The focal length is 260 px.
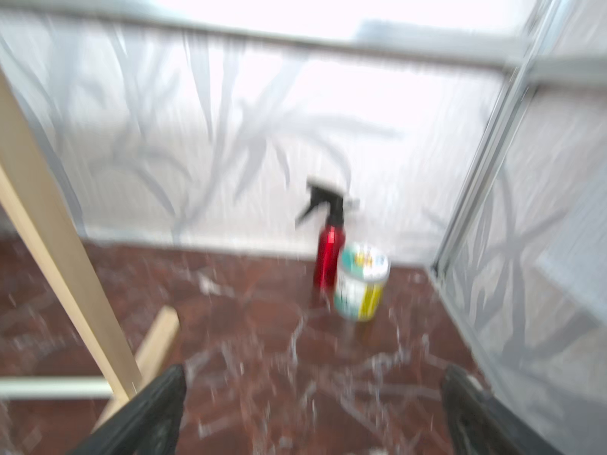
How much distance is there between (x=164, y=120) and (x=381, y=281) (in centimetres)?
46.0

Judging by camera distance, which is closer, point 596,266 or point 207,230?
point 596,266

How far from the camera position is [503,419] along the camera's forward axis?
6.5 cm

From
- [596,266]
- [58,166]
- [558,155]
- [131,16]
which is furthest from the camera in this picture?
[58,166]

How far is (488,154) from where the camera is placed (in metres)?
0.46

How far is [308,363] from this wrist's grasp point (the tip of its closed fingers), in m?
0.29

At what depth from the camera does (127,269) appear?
1.582ft

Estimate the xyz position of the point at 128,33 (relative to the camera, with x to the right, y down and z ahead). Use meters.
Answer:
(-0.273, -0.283, 0.411)

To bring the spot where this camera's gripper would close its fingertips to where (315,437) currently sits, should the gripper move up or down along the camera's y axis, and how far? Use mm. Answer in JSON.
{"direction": "down", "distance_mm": 169}

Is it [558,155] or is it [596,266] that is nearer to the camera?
[596,266]

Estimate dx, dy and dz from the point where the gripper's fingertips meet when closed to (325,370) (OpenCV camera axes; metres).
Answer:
(0.027, 0.132, 0.253)

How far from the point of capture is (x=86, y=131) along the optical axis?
1.582 feet

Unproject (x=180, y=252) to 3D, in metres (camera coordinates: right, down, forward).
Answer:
(-0.251, 0.049, 0.532)

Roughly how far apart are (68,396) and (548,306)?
626 millimetres

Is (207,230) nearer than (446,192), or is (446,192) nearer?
(446,192)

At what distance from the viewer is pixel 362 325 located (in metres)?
0.41

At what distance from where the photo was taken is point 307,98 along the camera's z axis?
0.45 meters

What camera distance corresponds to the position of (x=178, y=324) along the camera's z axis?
391 mm

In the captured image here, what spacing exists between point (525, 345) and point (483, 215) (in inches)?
8.61

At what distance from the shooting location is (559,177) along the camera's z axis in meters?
0.35

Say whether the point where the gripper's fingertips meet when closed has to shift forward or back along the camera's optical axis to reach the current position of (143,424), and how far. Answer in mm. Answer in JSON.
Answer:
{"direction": "back", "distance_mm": 23}

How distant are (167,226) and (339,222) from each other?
0.39 meters

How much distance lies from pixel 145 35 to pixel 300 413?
0.56m

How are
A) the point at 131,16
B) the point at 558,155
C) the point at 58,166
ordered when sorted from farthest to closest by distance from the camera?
1. the point at 58,166
2. the point at 131,16
3. the point at 558,155

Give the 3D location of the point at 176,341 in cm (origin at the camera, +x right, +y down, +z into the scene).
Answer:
(-18.0, 15.2, 36.9)

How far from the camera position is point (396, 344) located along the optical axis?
1.278 ft

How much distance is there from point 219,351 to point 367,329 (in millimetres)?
225
